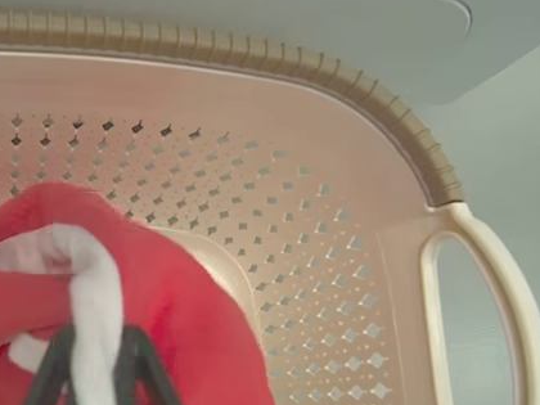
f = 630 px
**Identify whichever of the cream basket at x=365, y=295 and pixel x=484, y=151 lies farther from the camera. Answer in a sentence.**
It's pixel x=484, y=151.

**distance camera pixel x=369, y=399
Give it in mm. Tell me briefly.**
231 millimeters from the camera.

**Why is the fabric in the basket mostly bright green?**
It isn't green; the fabric is mostly red with some white.

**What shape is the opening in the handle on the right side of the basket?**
It is a long, rounded, curved opening.

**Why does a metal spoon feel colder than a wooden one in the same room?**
Metal conducts heat away from your hand faster than wood does.

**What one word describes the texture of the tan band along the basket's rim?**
Ribbed

